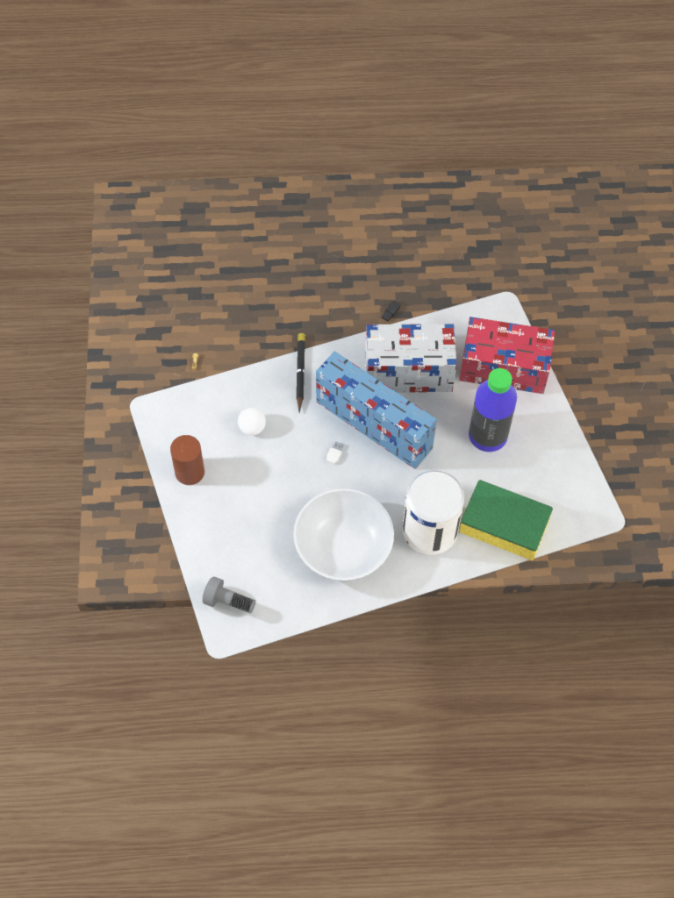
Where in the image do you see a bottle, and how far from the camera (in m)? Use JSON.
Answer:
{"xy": [492, 411], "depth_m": 1.872}

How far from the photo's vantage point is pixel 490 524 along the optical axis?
1.88 meters

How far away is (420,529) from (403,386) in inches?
10.01

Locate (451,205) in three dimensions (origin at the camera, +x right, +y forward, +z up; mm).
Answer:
(174, 2169, 371)

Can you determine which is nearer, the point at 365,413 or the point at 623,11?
the point at 365,413

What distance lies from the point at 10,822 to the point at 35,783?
0.07 m

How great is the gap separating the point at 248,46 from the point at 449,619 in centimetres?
141.5

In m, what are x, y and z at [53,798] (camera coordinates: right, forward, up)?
(-0.472, 2.375, -0.583)

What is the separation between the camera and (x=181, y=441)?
1.89 m

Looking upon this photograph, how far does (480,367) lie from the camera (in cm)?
197.9

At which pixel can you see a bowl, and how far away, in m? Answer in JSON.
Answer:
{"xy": [343, 534], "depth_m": 1.901}

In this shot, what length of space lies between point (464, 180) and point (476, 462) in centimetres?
49.1

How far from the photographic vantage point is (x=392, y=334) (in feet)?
6.46

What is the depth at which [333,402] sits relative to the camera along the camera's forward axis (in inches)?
77.34

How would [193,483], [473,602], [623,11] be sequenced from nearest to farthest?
1. [193,483]
2. [473,602]
3. [623,11]

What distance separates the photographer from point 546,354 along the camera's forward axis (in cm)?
196.9

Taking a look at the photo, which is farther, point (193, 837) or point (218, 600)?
point (193, 837)

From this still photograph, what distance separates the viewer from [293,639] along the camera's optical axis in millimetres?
2511

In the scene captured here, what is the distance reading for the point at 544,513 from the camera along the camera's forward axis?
1884 millimetres
